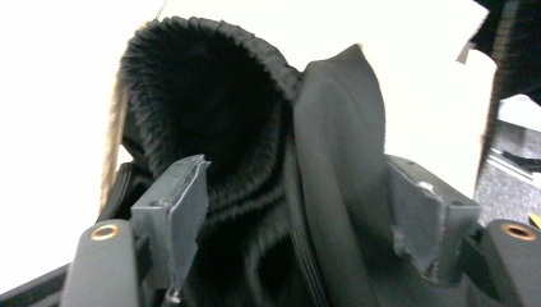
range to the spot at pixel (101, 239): 6 cm
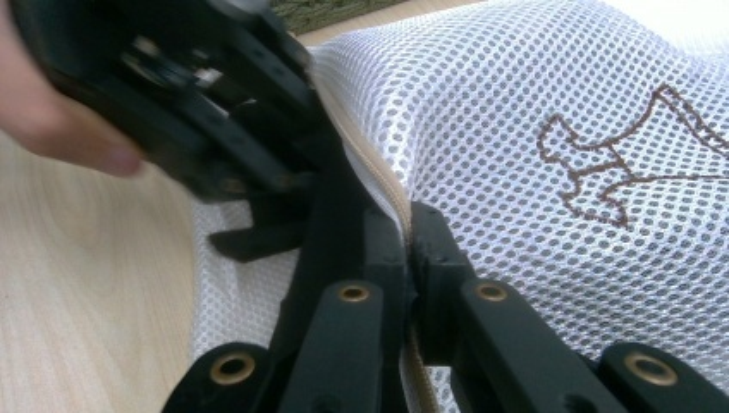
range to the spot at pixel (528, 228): 14 cm
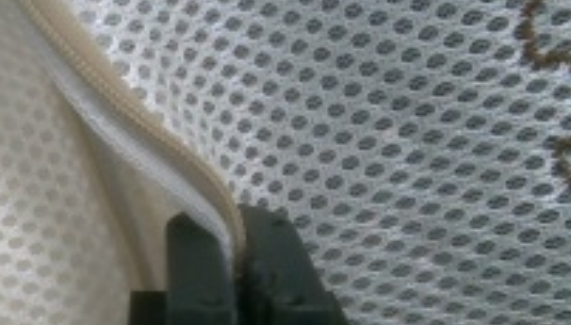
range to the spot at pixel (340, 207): 12 cm
